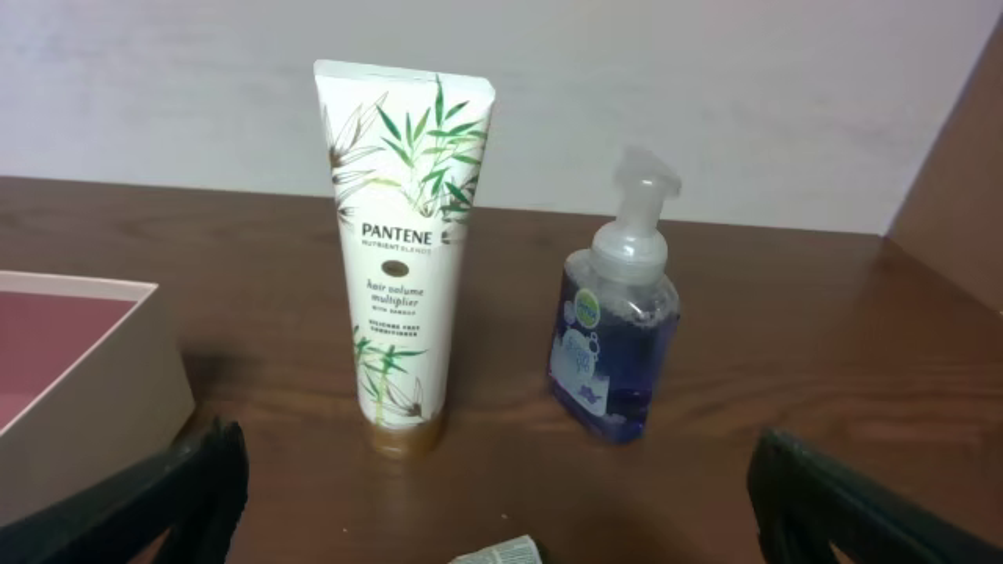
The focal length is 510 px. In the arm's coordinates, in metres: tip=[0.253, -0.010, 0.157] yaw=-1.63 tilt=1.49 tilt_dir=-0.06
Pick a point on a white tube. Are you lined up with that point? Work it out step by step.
White tube: pixel (405, 118)
Spot straight below the gripper: below the image
Error right in the image ~ -0.041 m
Error up in the image ~ 0.150 m
Image right, in the arm's axes = (cos(yaw), sin(yaw)) = (cos(-1.63), sin(-1.63)) = (-0.059, -0.998)
Image up, in the arm's axes = (-sin(yaw), cos(yaw)) = (0.998, -0.059)
Move = error right * image right + error up * image up = -0.041 * (-0.059, -0.998) + 0.150 * (0.998, -0.059) = (0.152, 0.032) m
New position = tip + move = (0.253, -0.010) + (0.152, 0.032) = (0.405, 0.022) m
Length of the move = sqrt(0.152**2 + 0.032**2) = 0.155 m
Lined up (within 0.02 m)? 0.155 >= 0.02, so no
